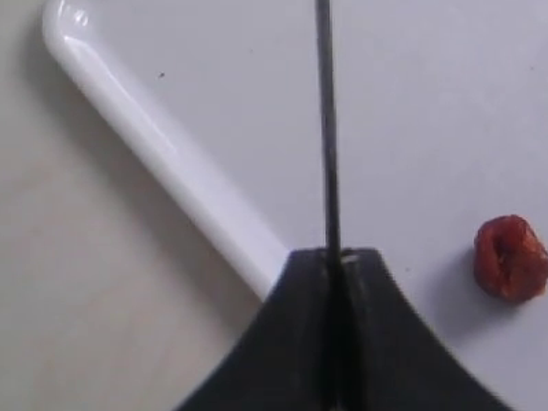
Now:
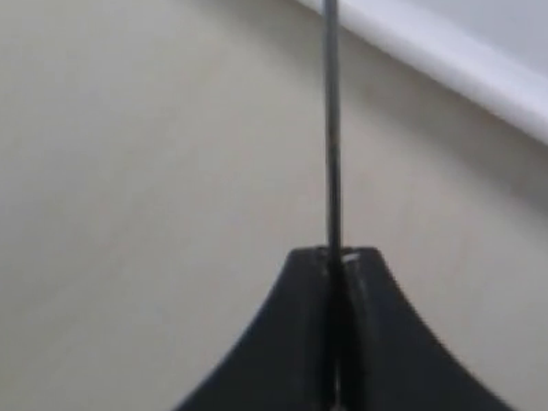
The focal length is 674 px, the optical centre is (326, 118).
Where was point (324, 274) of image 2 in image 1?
on the gripper
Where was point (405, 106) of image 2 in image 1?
[195, 268]
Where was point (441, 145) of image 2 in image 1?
[214, 311]
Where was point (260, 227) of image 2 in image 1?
[36, 350]
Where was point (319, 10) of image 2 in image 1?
[147, 163]
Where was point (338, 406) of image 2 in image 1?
on the gripper
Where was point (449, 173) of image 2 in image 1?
[214, 338]
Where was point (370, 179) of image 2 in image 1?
[146, 327]
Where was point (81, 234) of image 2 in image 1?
out of view
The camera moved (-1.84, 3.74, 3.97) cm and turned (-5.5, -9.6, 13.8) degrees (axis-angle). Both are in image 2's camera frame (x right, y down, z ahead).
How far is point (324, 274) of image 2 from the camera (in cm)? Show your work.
Same point in image 1: it moves with the camera, so can't triangulate
Depth by eye ≈ 10.3 cm
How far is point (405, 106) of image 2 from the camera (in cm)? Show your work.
Same point in image 1: (195, 268)
Lens distortion: small
Without the rotation = (195, 268) rotated by (5.5, 9.6, -13.8) degrees = (340, 213)
Parallax in y = 213 − 106 = 107 px
Pixels from centre = 213 − 118 = 95 px
Depth = (focal length × move down − pixels from centre × move ahead) ÷ parallax = (674 × 3.74 − 95 × 3.97) ÷ 107 = (2520.76 − 377.15) ÷ 107 = 2143.61 ÷ 107 = 20.0 cm
